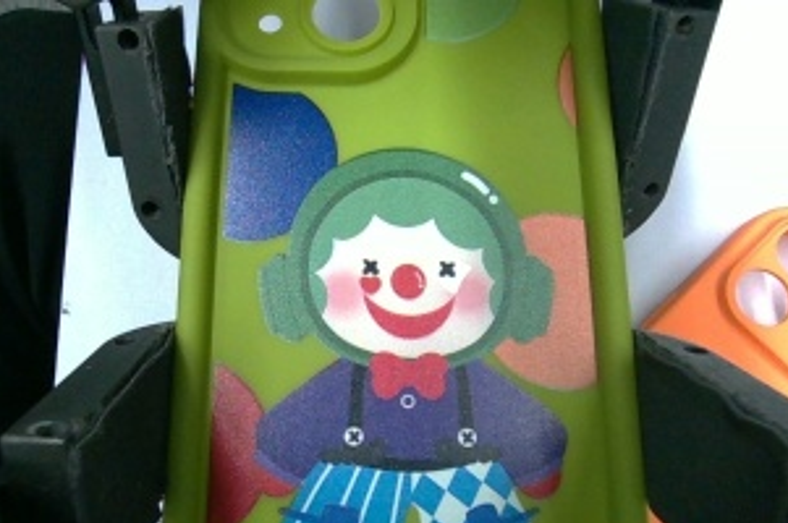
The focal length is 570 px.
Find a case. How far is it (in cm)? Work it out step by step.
Location: (407, 487)
Edge pixels: (179, 313), (626, 313)
Span in pixels = 626 - 179 = 447 px
Actual span ≈ 6.5 cm
Distance = focal length × actual span / span in pixels = 570 × 6.5 / 447 = 8.3 cm
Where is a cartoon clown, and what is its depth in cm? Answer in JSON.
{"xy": [407, 435], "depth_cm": 7.9}
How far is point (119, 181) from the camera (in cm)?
18.2
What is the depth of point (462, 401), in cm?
8.0
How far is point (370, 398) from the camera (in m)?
0.080
